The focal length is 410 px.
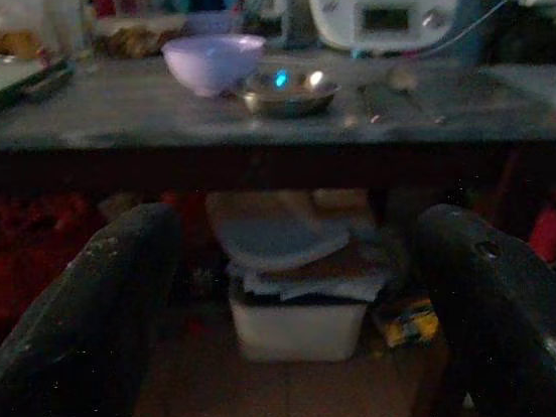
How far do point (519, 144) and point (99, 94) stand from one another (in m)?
0.542

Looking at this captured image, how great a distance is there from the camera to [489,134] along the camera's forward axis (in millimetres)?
454

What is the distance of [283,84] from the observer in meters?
0.543

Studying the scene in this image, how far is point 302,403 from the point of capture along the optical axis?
92.4cm

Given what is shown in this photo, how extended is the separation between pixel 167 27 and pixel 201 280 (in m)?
0.629

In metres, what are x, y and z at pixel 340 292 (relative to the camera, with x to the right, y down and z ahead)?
(0.135, 0.182, 0.895)

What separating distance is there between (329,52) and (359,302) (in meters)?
0.526

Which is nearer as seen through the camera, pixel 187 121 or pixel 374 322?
pixel 187 121

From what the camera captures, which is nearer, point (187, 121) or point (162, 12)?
point (187, 121)

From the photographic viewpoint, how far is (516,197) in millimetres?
512

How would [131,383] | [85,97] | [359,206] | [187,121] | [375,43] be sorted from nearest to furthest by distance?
[131,383], [187,121], [85,97], [375,43], [359,206]

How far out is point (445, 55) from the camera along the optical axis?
781mm

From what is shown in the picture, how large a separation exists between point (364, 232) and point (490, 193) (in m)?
0.482

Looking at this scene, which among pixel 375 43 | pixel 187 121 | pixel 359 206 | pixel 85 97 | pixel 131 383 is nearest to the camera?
pixel 131 383

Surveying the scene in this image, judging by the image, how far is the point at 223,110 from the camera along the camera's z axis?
505 mm

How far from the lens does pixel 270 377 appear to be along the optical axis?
98.2 cm

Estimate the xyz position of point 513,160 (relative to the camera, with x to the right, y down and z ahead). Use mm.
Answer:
(272, -55, 478)

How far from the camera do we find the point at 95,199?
0.798 metres

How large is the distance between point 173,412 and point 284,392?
9.79 inches

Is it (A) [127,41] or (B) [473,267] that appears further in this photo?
(A) [127,41]

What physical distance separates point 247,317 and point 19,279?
456 mm

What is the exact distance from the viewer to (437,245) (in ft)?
0.299

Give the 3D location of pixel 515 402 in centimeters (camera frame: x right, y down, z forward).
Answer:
(3.7, 3.0, 6.4)
